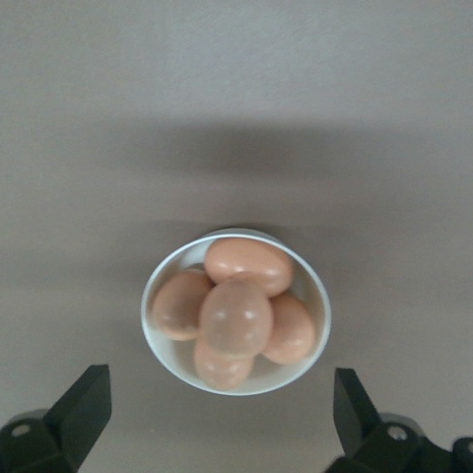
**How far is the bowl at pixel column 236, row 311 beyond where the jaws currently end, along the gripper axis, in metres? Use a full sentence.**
The axial distance from the jaws to the bowl at pixel column 236, row 311 is 0.051 metres.

